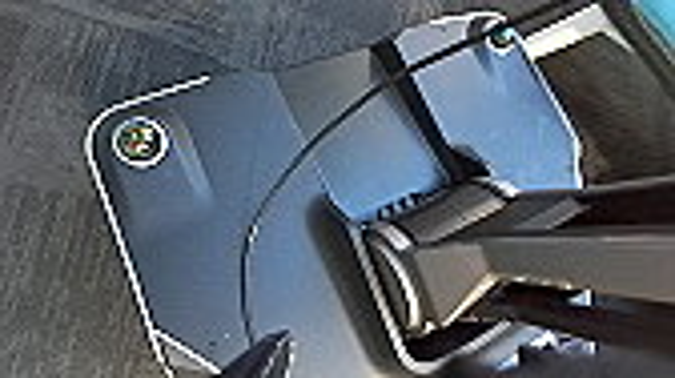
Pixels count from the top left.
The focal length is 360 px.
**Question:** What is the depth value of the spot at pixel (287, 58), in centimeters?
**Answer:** 76.2 centimeters.

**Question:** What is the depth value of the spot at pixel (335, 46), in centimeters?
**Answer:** 79.8 centimeters.

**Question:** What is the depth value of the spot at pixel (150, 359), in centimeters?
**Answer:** 63.4 centimeters.

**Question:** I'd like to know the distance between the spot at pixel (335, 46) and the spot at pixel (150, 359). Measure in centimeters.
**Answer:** 72.4 centimeters.

